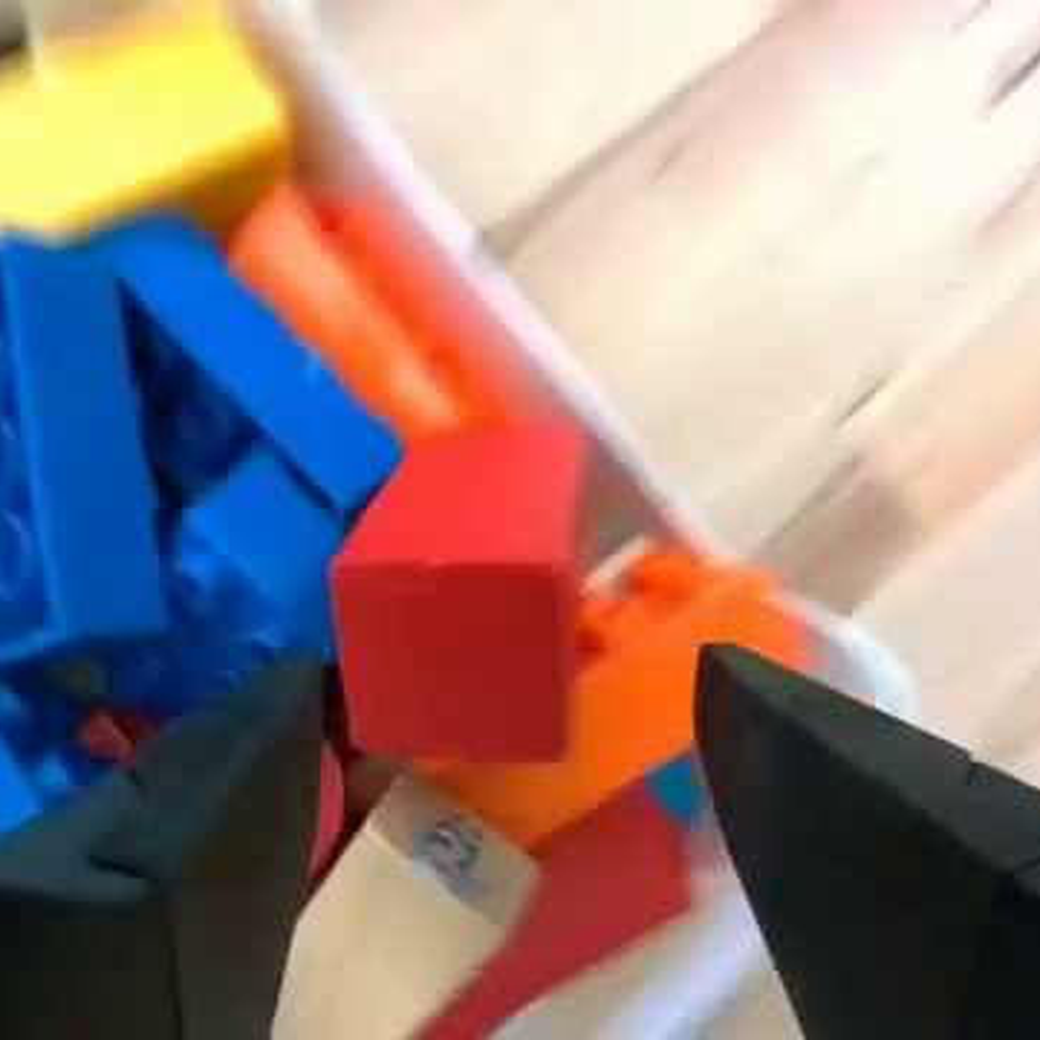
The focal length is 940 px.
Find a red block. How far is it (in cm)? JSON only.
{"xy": [455, 573], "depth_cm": 12.2}
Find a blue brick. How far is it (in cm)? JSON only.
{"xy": [261, 379], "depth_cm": 16.1}
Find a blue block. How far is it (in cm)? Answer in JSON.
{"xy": [39, 475], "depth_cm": 13.5}
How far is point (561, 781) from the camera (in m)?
0.147
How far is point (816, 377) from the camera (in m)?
0.241
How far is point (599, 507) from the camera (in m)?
0.177
